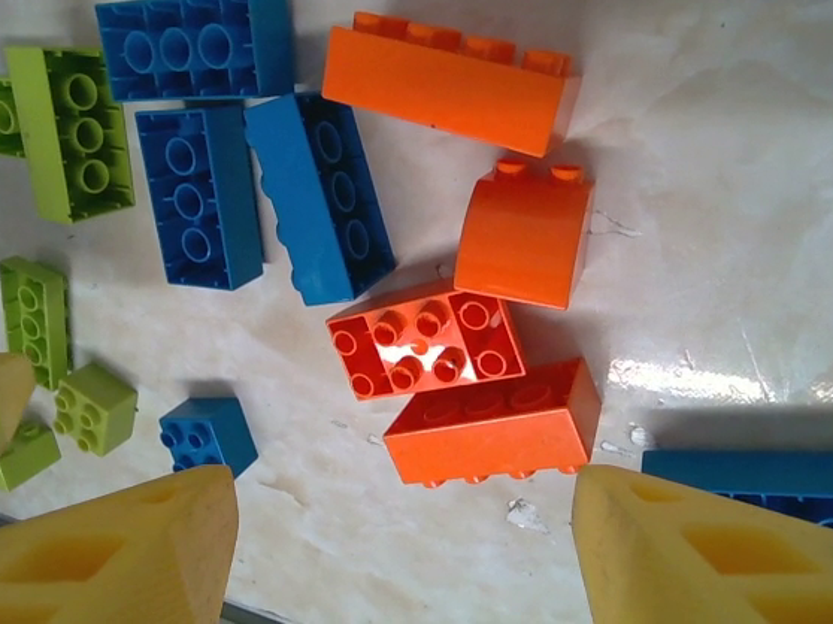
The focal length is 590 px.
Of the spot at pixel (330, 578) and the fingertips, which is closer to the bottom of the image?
The spot at pixel (330, 578).
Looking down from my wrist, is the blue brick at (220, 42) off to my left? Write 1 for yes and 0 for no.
1
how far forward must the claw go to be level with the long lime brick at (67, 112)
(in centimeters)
15.5 centimeters.
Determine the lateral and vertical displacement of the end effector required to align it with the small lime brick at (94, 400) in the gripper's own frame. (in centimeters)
14.5 centimeters left, 10.2 centimeters down.
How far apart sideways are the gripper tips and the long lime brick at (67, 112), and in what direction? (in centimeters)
12.5 centimeters left.
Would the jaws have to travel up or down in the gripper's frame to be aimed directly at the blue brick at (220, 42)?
Up.
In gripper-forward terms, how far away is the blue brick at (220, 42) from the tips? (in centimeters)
13.0 centimeters.
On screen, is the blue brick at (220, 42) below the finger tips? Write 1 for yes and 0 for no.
0.
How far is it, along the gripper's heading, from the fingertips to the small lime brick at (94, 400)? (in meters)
0.153 meters.
